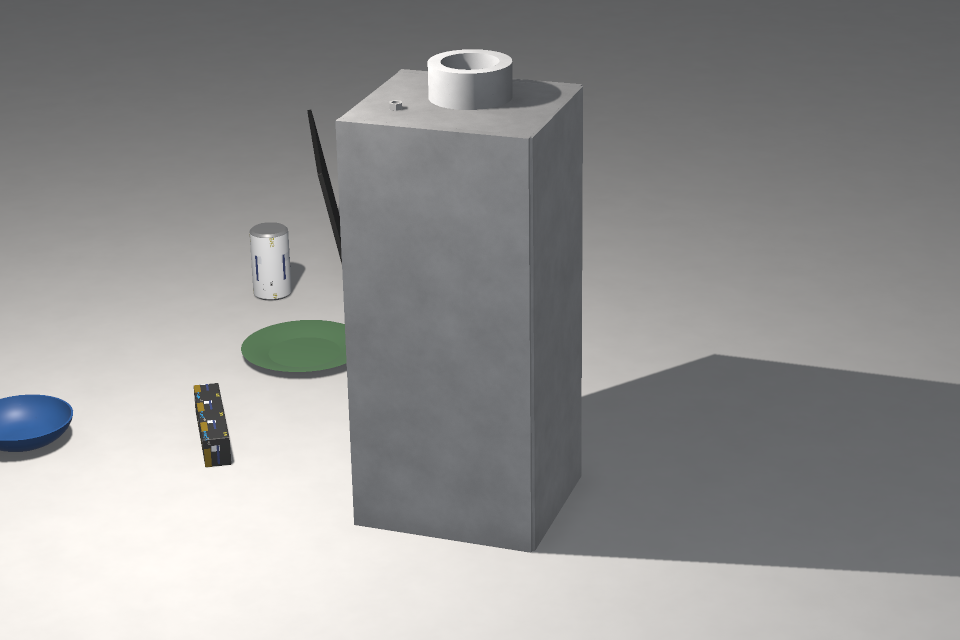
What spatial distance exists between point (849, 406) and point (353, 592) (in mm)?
892

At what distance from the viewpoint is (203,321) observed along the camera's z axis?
11.280 feet

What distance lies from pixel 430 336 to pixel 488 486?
22.1 cm

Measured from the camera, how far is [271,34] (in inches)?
199.14

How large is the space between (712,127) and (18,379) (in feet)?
5.650

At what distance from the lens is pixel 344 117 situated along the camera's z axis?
8.443 ft

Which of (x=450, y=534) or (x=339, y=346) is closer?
(x=450, y=534)

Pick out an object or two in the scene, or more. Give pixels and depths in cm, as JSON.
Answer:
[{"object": "plate", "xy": [297, 346], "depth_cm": 332.9}]

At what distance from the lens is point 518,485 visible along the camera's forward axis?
2.682 metres

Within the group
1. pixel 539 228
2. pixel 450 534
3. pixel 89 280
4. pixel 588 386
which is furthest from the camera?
pixel 89 280

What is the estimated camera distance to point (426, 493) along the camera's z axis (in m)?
2.734

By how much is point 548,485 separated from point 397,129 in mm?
541

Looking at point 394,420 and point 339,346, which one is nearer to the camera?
point 394,420

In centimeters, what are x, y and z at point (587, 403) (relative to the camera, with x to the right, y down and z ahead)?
(16.5, 12.8, 312.7)

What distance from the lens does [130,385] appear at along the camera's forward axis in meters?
3.212

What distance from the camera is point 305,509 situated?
283.5cm

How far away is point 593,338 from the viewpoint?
3349 millimetres

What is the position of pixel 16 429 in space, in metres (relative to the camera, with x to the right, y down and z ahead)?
(-0.696, 0.164, 3.068)
